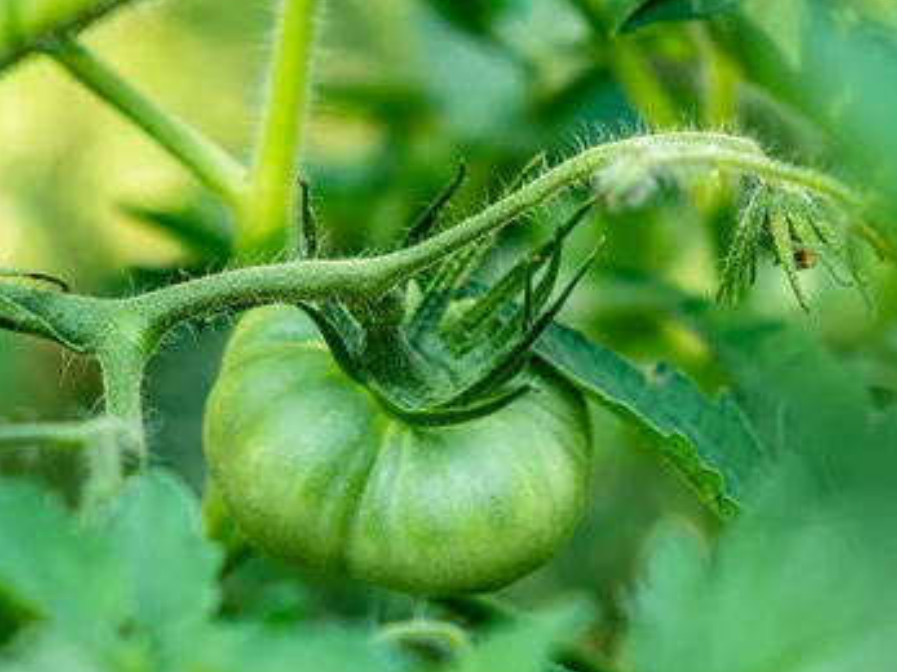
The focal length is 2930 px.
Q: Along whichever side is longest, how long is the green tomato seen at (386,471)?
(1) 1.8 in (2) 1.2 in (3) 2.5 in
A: (3)
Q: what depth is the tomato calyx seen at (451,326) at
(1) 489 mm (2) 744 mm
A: (1)
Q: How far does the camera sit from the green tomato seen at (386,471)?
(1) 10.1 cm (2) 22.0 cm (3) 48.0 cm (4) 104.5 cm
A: (3)
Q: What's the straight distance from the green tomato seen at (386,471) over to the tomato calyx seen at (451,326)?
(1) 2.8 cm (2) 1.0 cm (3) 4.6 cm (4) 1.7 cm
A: (1)
